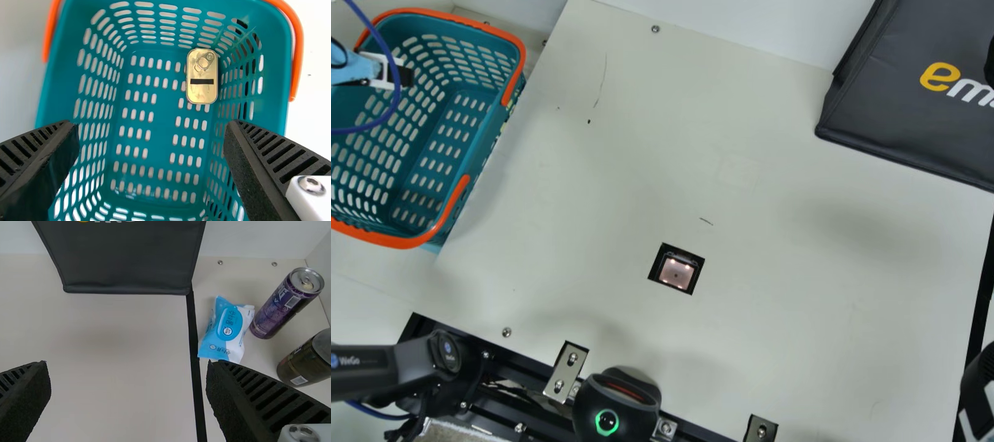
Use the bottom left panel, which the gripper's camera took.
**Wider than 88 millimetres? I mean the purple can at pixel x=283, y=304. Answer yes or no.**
no

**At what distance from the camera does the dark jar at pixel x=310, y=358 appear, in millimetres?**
It's about 375 millimetres away.

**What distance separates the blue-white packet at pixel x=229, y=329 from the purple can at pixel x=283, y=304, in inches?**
Close to 4.0 inches.

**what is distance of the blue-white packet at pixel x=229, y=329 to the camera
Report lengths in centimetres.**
Its depth is about 44.2 centimetres.

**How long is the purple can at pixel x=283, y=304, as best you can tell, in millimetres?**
Somewhere around 158 millimetres.

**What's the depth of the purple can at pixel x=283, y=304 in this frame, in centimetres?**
Estimated at 39.8 centimetres.

